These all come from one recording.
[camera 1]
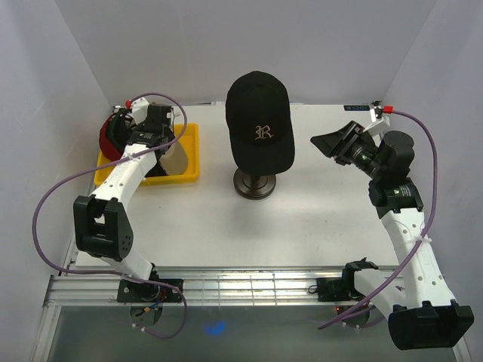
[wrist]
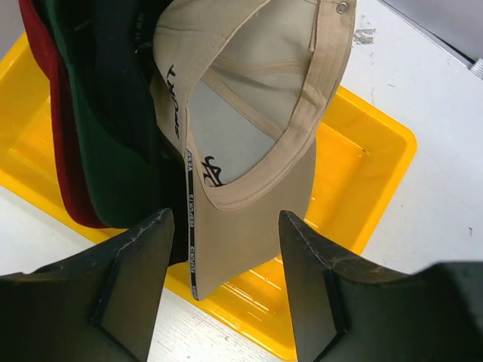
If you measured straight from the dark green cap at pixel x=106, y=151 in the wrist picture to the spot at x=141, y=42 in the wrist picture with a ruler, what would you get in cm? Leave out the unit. 8.6
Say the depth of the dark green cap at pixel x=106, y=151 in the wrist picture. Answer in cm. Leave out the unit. 22.6
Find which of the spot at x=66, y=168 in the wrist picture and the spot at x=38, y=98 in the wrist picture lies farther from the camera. spot at x=38, y=98 in the wrist picture
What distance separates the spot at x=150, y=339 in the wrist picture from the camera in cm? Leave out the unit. 11.4
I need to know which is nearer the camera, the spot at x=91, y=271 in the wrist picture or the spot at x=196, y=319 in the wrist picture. spot at x=91, y=271 in the wrist picture
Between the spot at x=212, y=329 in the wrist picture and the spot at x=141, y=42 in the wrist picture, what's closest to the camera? spot at x=141, y=42 in the wrist picture
